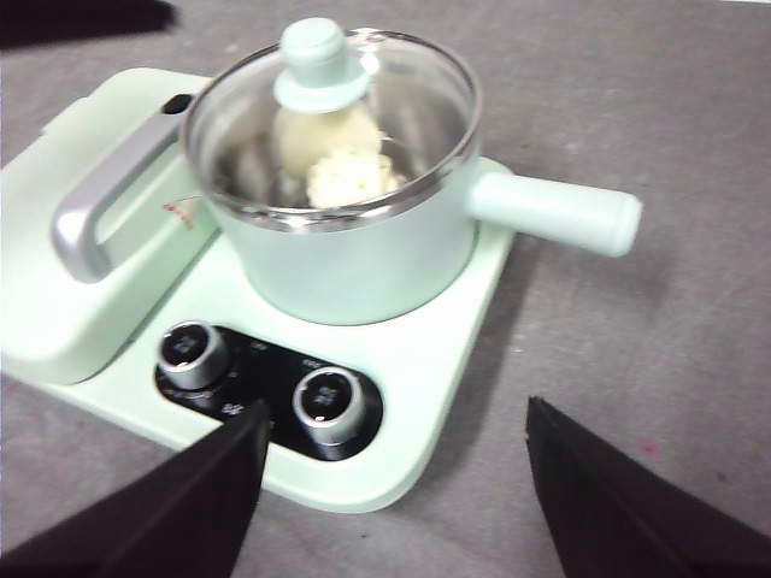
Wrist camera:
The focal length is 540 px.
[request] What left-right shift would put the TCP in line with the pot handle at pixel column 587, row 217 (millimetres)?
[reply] 92 mm right
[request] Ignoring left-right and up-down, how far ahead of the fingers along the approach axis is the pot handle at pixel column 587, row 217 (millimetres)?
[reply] 151 mm
